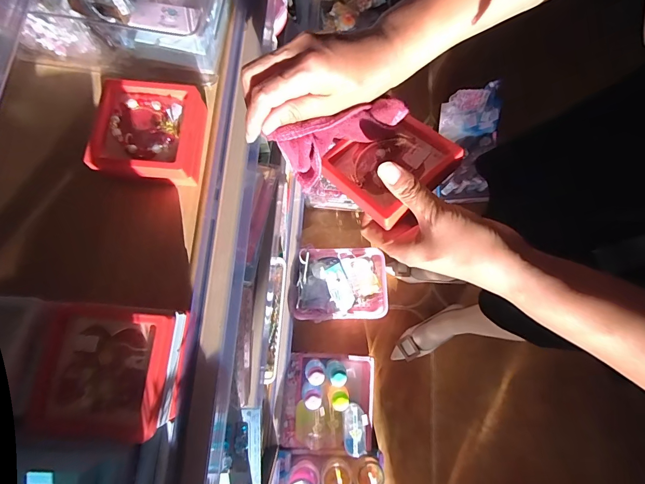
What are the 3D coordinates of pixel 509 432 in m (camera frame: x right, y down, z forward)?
(0.528, 0.538, 0.977)

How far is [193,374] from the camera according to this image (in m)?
0.312

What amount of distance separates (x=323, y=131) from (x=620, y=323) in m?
0.252

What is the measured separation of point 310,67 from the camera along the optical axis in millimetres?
253

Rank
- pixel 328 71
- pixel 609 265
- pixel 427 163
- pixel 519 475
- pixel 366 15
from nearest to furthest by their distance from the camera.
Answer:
pixel 328 71
pixel 427 163
pixel 609 265
pixel 519 475
pixel 366 15

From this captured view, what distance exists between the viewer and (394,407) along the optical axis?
1010mm

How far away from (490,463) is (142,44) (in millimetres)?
1202

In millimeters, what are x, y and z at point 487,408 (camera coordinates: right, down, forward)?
(478, 481, 1003)

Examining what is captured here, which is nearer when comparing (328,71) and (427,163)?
(328,71)

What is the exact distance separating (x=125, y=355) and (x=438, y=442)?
3.248ft

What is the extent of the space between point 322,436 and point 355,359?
216mm

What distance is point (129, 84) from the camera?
1.106 ft

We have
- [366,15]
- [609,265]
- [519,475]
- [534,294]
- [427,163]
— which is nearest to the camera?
[534,294]

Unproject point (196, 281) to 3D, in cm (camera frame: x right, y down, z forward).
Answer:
(-12.2, 3.8, 33.4)

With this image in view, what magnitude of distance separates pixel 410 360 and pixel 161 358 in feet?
2.791

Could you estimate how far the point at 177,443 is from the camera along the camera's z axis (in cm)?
29.5

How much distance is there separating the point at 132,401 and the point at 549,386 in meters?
1.118

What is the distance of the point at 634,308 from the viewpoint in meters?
0.226

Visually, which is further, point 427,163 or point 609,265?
point 609,265

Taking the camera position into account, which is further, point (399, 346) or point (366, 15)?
point (366, 15)

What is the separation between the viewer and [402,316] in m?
1.047

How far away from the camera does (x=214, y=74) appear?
0.380 meters

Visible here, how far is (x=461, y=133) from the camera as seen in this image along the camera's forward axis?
3.496 feet
